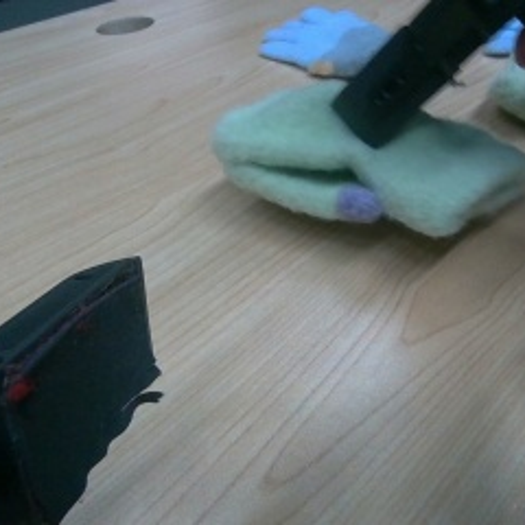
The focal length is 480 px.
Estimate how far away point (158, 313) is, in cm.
16.6
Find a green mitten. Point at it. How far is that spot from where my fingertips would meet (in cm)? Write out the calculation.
Where the fingertips would meet: at (370, 294), depth ≈ 11.4 cm
Green mitten: at (445, 176), depth ≈ 16.7 cm
Ahead = object depth - fingertip depth = 16.7 - 11.4 = 5.3 cm
Right of the fingertips ≈ 3.1 cm
Down from the fingertips ≈ -3.8 cm
Distance = √(ahead² + right² + down²) = √(5.3² + 3.1² + (-3.8)²) = 7.2 cm
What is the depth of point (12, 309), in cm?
17.1
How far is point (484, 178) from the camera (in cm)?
17.0
